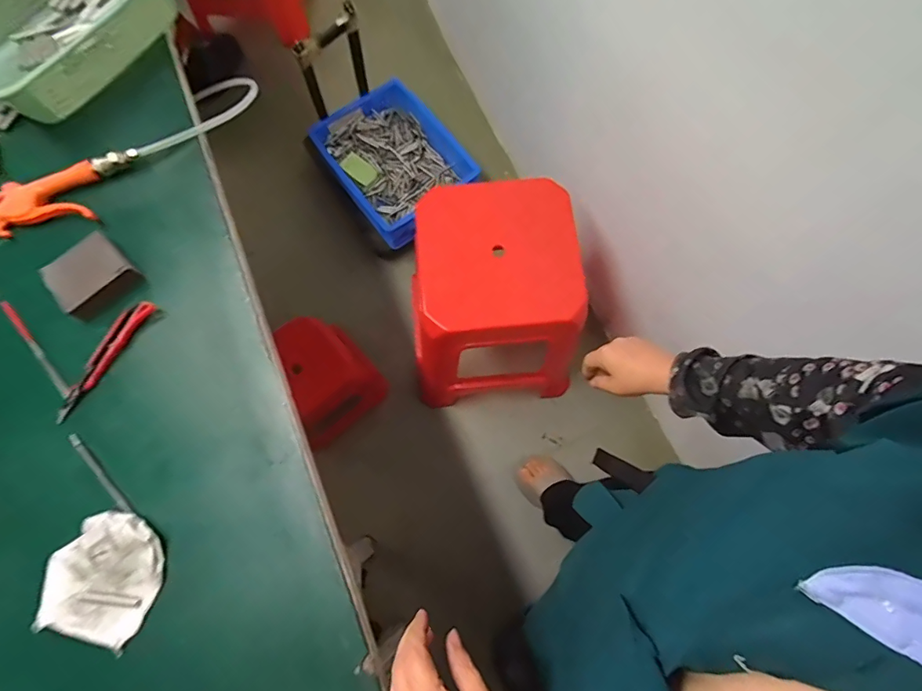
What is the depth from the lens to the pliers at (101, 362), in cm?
50.6
